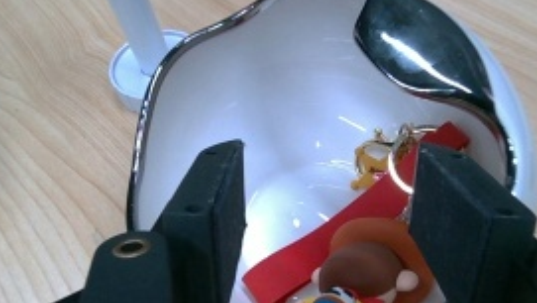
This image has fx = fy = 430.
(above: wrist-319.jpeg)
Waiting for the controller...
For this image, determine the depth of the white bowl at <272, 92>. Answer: 7.1 in
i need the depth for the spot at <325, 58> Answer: 6.7 in
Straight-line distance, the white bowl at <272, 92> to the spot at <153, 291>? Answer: 5.1 in
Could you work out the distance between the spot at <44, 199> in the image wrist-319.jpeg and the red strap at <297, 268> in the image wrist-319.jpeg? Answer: 6.0 in
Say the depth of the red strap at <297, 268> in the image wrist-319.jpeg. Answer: 6.9 in
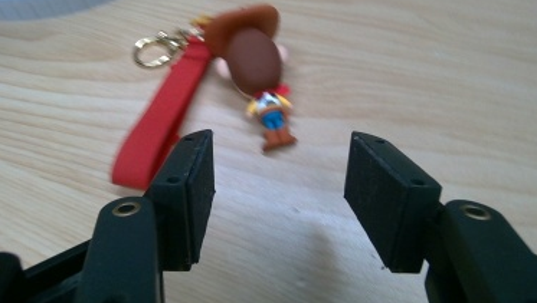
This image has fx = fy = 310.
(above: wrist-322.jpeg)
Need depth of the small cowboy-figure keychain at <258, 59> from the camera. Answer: 5.6 in
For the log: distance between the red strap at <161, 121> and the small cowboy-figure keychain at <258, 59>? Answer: 2.0 in
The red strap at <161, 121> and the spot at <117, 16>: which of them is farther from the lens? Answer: the spot at <117, 16>
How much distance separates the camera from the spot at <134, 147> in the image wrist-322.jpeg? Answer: 5.0 in
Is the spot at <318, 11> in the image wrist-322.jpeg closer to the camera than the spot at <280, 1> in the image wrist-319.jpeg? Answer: no
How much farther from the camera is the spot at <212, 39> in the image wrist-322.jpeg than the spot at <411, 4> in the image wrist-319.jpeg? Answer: 1.5 in
